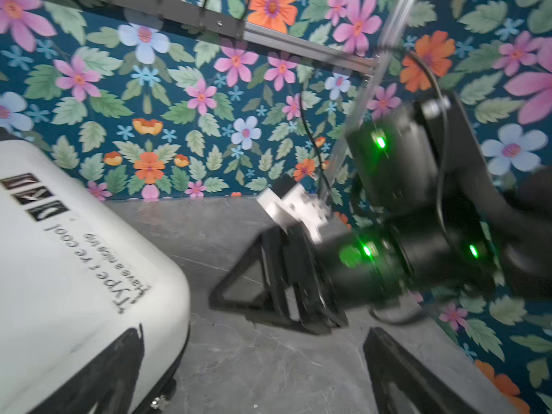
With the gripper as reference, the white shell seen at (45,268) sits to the left.
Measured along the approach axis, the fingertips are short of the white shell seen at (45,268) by 0.085 m.
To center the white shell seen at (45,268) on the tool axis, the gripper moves 0.166 m left and 0.035 m down.
